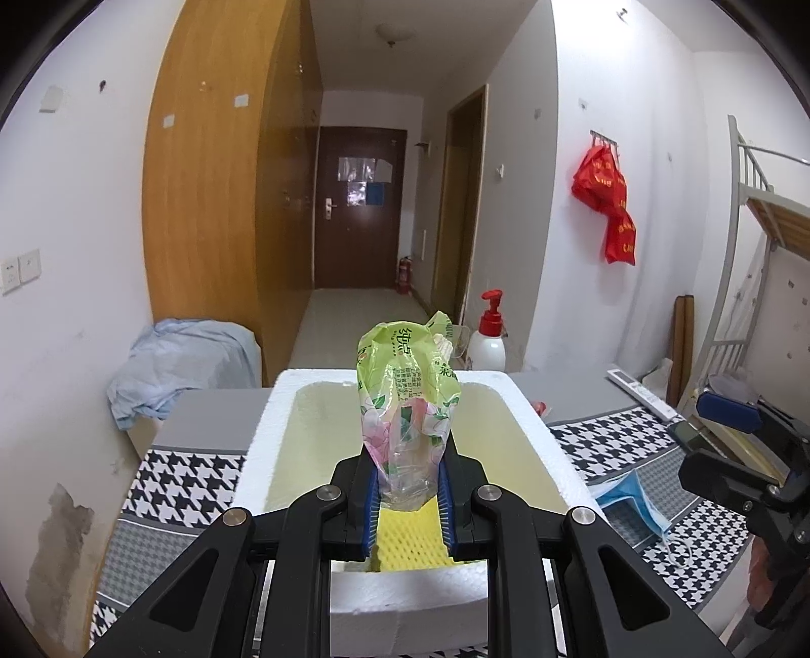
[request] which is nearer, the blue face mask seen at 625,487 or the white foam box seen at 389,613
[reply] white foam box
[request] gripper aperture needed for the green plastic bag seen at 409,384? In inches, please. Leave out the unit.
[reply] 1.3
